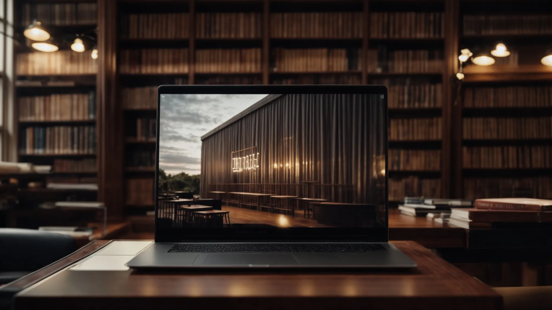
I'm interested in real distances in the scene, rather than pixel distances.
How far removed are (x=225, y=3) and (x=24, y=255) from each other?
2.47 meters

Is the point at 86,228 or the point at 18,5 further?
the point at 18,5

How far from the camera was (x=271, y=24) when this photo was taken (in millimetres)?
2905

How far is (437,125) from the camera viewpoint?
2.87 m

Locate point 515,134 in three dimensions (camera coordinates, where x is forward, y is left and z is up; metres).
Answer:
(2.86, -2.02, 0.17)

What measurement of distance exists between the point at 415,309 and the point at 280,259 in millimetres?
276

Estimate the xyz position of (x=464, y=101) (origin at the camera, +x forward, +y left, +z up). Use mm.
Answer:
(2898, -1610, 456)

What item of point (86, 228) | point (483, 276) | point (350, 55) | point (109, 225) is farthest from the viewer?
point (350, 55)

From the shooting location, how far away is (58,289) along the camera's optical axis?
56 centimetres

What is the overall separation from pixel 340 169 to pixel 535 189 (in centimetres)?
287

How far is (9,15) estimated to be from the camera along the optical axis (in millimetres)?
2933

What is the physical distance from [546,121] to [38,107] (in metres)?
4.31

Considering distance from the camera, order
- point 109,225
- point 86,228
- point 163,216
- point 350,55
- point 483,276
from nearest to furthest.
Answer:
point 163,216 < point 483,276 < point 86,228 < point 109,225 < point 350,55

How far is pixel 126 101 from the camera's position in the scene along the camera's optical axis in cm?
295

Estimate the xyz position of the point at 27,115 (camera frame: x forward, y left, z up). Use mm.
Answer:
(2908, 2118, 340)

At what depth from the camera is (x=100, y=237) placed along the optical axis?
1.99 meters

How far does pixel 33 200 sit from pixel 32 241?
1.28m

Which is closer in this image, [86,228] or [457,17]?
[86,228]

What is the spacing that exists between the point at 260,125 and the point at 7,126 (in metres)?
2.98

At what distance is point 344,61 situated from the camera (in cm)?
290

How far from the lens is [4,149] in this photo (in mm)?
2833

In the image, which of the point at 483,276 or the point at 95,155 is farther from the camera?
the point at 95,155

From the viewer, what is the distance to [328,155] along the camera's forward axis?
903 mm
